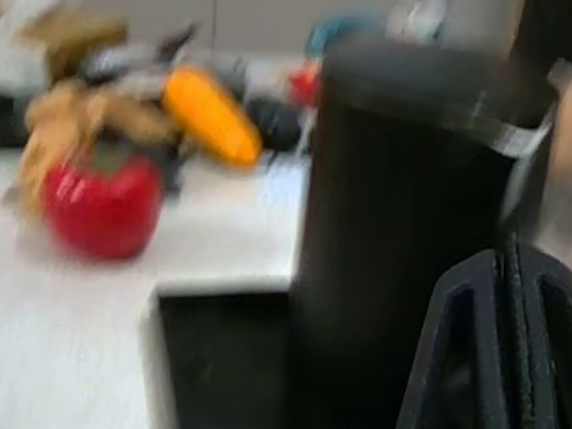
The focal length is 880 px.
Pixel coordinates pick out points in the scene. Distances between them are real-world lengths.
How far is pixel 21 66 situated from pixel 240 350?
49.4 centimetres

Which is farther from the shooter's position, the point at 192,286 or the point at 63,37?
the point at 63,37

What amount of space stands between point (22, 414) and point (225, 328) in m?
0.132

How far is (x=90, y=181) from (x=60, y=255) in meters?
0.066

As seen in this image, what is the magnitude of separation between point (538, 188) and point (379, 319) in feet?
0.321

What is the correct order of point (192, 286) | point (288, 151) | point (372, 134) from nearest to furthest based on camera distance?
1. point (372, 134)
2. point (192, 286)
3. point (288, 151)

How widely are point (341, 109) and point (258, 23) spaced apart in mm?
1738

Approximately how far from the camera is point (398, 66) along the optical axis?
0.415 metres

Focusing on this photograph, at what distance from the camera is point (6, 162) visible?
0.799 m

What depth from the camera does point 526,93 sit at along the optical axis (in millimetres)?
389

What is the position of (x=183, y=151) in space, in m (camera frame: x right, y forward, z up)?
(-0.089, 0.820, 0.055)

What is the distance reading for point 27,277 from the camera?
0.613 metres

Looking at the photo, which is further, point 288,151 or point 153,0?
point 153,0

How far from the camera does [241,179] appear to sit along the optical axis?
31.84 inches

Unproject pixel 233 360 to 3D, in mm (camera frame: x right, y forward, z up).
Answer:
(-30, 518, -85)

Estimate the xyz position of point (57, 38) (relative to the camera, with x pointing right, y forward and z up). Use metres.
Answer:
(-0.217, 0.922, 0.169)

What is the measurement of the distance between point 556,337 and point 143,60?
915mm

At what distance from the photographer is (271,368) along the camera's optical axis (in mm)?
511

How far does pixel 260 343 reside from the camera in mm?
537

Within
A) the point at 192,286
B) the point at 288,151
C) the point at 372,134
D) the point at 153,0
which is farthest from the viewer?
the point at 153,0

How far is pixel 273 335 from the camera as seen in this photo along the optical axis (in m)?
0.548

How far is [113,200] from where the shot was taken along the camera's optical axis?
0.611m
